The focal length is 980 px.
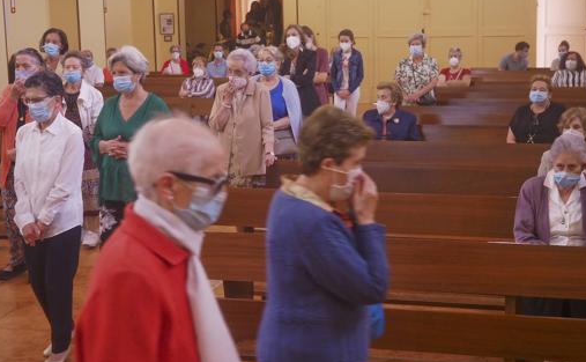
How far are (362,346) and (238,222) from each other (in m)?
2.75

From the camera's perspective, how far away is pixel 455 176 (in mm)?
6014

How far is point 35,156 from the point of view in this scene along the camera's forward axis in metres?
4.63

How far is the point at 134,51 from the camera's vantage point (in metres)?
5.19

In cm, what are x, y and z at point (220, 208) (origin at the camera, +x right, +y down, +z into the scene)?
(-15, 6, 205)

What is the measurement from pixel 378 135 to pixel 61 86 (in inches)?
124

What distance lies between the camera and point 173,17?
19677mm

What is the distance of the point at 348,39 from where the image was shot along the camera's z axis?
10961 mm

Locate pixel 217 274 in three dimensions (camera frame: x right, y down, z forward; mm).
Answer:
(-348, 433, 4550)

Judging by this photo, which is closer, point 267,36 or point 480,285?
point 480,285

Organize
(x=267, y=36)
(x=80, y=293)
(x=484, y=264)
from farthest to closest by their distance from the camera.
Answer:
(x=267, y=36)
(x=80, y=293)
(x=484, y=264)

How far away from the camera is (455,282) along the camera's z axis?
163 inches

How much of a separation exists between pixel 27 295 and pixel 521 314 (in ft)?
10.9

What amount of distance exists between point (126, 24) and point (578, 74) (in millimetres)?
9833

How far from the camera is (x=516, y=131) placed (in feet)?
23.2

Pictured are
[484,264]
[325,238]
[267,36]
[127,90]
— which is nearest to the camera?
[325,238]

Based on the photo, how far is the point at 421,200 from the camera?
16.8 feet

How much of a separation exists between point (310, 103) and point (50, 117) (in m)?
5.43

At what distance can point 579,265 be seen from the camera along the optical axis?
13.1ft

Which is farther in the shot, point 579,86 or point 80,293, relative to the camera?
point 579,86

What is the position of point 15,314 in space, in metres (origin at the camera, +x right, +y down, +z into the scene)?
(-1.67, 0.80, 5.96)

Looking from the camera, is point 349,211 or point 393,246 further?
point 393,246

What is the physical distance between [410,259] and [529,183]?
0.82m
